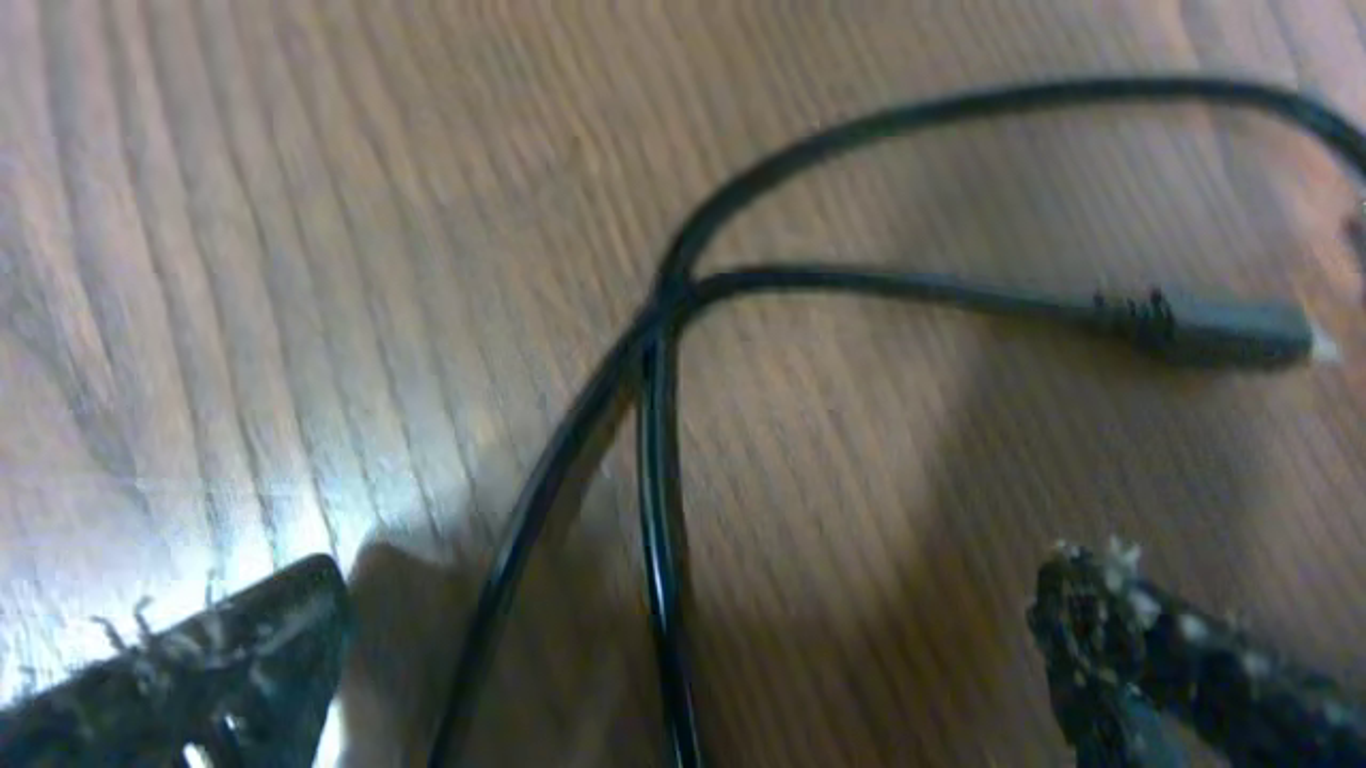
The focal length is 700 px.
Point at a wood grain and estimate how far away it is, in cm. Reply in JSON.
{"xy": [348, 195], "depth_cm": 11.1}
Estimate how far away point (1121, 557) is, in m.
0.107
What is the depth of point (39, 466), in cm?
10.1
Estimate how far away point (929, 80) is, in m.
0.120
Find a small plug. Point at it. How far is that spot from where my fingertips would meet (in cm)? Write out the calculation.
Where the fingertips would meet: at (675, 635), depth ≈ 9.5 cm
Small plug: at (1192, 331), depth ≈ 11.4 cm
Forward = object depth − fingertip depth = 11.4 − 9.5 = 1.9 cm
Right of the fingertips ≈ 8.6 cm
Down from the fingertips ≈ -4.3 cm
Total distance = √(forward² + right² + down²) = √(1.9² + 8.6² + (-4.3)²) = 9.8 cm
